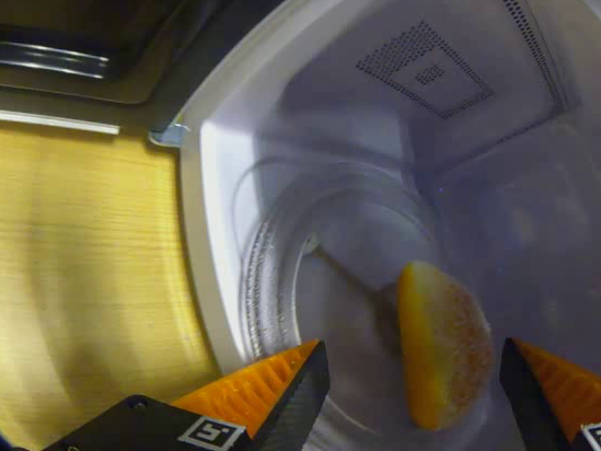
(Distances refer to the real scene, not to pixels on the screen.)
What is the Euclidean distance between the spot at pixel 591,391 and the spot at pixel 232,405?
0.120 meters
What is the Euclidean distance between the spot at pixel 137,299 and the spot at pixel 151,250?
0.031 meters
What is the Euclidean distance between the spot at pixel 129,159 and the spot at pixel 568,383?
0.236 meters
Say the depth of the spot at pixel 524,392.
0.095 meters
Distance of the spot at pixel 568,383 from the lens?
0.082 meters
Tell me the distance between the camera and the spot at pixel 232,405.
0.103 meters
Estimate how far from the lens the spot at pixel 591,391 is.
0.073 meters
